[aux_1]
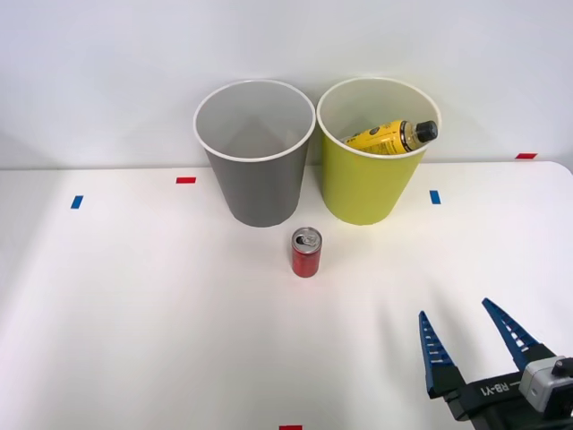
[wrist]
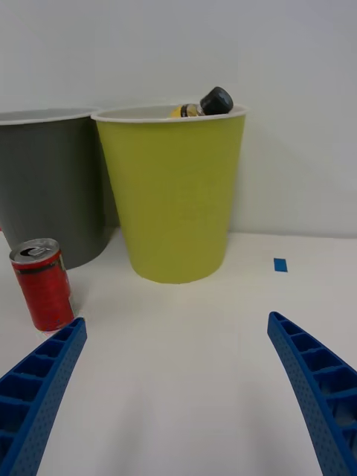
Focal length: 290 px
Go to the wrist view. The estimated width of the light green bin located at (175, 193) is 17 centimeters.
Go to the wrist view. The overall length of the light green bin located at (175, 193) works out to 28 centimeters.
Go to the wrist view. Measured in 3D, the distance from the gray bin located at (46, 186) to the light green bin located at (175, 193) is 18 centimeters.
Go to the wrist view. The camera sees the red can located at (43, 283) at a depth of 32 centimeters.
